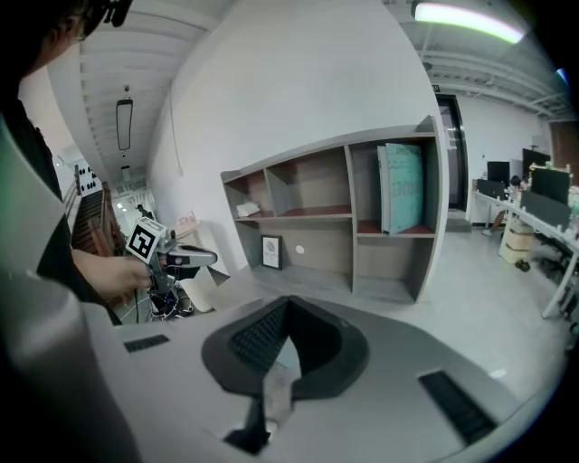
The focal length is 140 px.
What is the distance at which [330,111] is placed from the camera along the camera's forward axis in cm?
39.6

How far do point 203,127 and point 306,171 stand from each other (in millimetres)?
909

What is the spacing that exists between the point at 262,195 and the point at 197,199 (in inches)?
34.88

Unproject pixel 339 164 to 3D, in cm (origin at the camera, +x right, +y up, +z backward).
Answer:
(18.8, 25.2, -47.0)

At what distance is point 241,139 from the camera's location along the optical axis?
646 millimetres

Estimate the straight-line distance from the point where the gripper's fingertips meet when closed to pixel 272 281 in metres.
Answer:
0.633

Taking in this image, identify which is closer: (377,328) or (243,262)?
(377,328)

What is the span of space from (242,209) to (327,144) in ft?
1.699

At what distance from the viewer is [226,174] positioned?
66.6 centimetres

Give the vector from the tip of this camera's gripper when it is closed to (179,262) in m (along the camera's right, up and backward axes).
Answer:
(-0.221, -0.014, -0.127)

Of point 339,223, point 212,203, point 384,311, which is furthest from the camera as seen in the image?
point 212,203

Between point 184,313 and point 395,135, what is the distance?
1796mm

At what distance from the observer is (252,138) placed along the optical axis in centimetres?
60.9

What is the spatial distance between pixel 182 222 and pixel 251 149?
1.351 metres

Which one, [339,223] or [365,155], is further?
[339,223]

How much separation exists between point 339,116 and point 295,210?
41.9cm

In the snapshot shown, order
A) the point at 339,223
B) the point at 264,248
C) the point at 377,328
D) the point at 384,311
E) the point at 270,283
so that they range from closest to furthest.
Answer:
the point at 377,328 → the point at 384,311 → the point at 339,223 → the point at 270,283 → the point at 264,248

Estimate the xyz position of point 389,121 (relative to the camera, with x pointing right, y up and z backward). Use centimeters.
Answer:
(32.7, 35.9, -31.6)

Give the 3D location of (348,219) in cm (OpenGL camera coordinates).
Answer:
(24.1, 4.6, -53.1)

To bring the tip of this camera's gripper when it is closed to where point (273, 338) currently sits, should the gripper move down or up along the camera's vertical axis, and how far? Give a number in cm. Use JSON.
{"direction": "down", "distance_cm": 2.4}

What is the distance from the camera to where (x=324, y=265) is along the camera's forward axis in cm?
68.8

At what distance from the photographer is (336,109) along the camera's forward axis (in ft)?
1.260

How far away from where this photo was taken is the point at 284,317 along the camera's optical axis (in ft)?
0.312

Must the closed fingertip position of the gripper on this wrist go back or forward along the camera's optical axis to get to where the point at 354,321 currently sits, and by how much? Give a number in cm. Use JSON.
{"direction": "forward", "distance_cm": 26.9}

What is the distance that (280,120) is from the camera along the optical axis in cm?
50.3

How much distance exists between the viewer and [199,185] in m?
1.064

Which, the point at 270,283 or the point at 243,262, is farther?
the point at 243,262
